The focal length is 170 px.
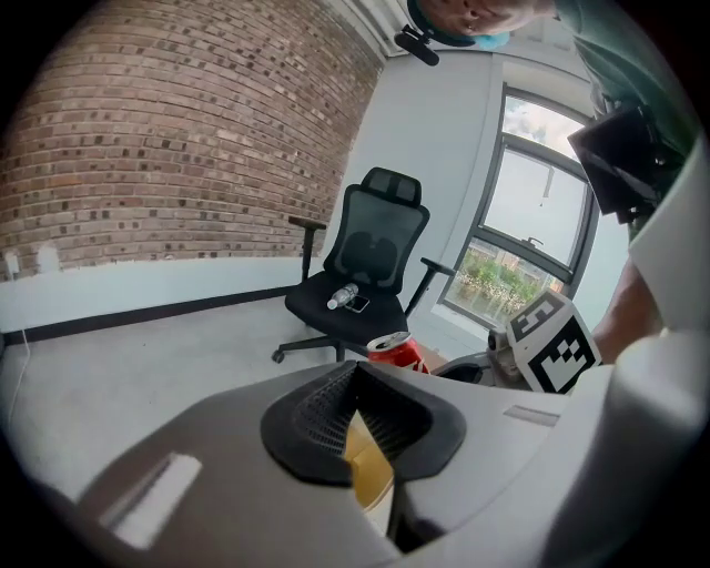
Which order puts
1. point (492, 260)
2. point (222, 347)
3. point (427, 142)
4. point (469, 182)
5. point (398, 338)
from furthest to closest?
1. point (492, 260)
2. point (427, 142)
3. point (469, 182)
4. point (222, 347)
5. point (398, 338)

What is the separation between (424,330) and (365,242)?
753 millimetres

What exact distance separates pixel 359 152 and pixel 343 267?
3.545ft

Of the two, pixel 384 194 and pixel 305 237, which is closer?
pixel 305 237

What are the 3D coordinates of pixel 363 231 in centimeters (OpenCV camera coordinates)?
(6.3, -29.5, 94.4)

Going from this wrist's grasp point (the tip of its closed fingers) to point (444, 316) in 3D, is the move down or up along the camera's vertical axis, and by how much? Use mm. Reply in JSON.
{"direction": "down", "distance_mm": 186}

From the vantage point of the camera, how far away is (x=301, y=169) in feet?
3.470

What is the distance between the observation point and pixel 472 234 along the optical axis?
1110 mm

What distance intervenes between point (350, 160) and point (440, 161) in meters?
0.785

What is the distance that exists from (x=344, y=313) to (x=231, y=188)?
3.161 ft

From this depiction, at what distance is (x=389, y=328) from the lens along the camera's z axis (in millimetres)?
624

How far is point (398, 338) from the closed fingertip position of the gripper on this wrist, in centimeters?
7.9

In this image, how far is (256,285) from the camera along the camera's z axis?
117.9cm

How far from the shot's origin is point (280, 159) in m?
0.909

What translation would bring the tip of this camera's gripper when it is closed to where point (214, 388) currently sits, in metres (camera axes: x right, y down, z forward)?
(-0.605, 0.410, 0.425)

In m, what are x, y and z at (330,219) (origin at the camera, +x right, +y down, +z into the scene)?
(-0.208, -0.594, 1.511)

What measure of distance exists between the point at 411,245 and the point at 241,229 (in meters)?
1.065

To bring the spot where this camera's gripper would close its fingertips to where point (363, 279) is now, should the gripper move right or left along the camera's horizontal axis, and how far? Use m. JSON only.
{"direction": "right", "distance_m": 0.057}

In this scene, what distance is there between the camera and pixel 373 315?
0.683 m

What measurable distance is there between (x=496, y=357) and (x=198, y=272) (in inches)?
50.86

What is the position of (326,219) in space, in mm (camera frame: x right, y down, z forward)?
(-234, -583, 1481)

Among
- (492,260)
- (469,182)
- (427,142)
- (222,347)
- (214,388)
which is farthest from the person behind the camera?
(492,260)

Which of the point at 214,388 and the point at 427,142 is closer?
the point at 214,388

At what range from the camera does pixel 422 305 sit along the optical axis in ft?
3.725

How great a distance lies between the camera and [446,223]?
979mm

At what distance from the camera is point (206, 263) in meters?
0.851
